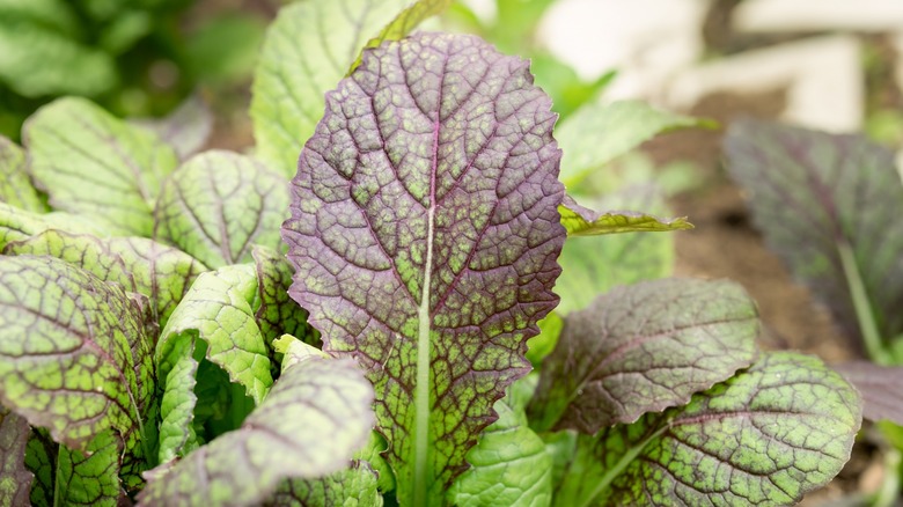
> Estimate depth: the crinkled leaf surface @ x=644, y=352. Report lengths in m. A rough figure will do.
0.58 m.
